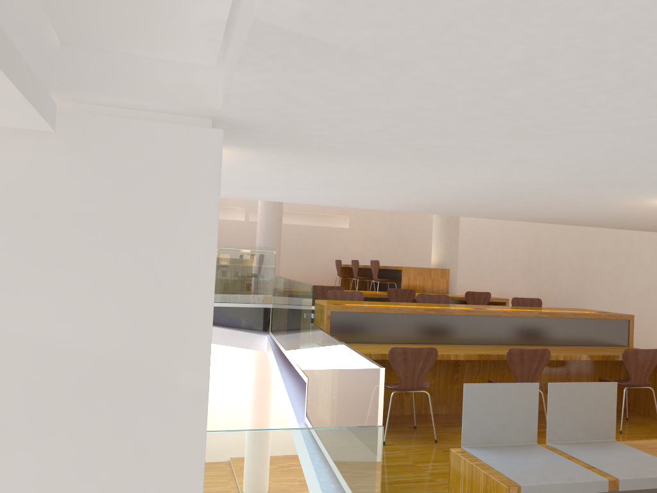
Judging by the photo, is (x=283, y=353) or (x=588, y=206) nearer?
(x=588, y=206)

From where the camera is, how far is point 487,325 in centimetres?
520

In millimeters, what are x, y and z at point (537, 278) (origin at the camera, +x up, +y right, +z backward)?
(-523, 3450, -9371)

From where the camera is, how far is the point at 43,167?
1086mm

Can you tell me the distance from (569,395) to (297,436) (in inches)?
62.0

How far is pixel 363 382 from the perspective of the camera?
3055mm

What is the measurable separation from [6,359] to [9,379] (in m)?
0.04

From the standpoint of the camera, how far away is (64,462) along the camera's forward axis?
3.56ft

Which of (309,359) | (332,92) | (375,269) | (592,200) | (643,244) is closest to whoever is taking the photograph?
(332,92)

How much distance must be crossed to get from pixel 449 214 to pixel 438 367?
7.94ft

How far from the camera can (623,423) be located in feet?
16.4

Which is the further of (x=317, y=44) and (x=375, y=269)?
(x=375, y=269)

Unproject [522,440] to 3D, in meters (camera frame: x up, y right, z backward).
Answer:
(-1.04, 1.05, -3.07)

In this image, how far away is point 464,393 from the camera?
2980 mm

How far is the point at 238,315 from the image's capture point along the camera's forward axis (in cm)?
791

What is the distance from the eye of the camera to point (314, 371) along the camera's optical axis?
14.7ft

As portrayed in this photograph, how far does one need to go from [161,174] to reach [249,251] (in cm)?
663

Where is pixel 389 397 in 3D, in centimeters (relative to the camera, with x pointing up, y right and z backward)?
(-129, 52, -487)

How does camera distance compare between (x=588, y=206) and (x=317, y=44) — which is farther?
(x=588, y=206)

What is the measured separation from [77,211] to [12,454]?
470mm

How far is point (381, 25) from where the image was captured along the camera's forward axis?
27.8 inches

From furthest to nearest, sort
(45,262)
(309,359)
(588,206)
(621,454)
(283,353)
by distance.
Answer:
(283,353), (309,359), (621,454), (588,206), (45,262)

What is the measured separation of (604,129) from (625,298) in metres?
7.33
